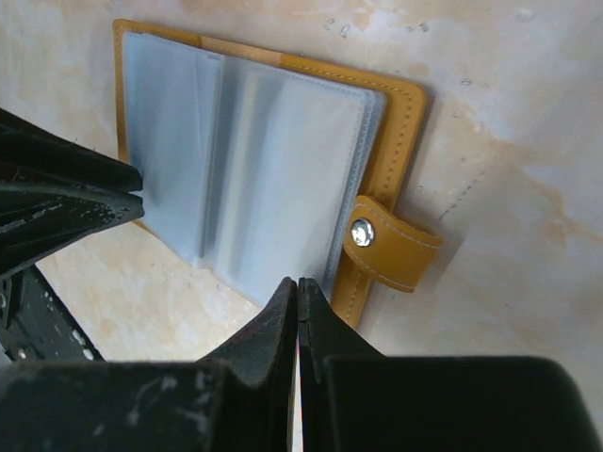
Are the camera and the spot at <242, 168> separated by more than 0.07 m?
yes
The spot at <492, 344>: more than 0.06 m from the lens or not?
yes
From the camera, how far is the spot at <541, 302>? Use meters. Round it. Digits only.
0.12
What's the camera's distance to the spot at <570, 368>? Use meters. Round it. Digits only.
0.12
